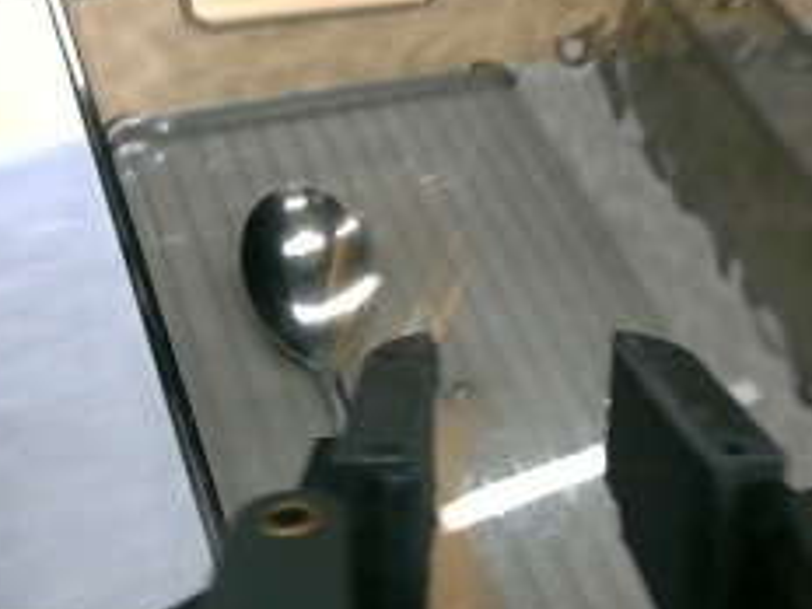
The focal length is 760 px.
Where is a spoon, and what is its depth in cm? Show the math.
Pixel: (309, 274)
Opposite edges: (271, 329), (377, 276)
Size in pixels = sqrt((377 - 271)^2 + (329 - 276)^2) = 119 px
Physical size ≈ 3.6 cm
Distance = focal length * physical size / size in pixels = 760 * 3.6 / 119 = 23.0 cm
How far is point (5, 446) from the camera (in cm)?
18.7
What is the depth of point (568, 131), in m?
0.274
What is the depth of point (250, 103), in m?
0.259
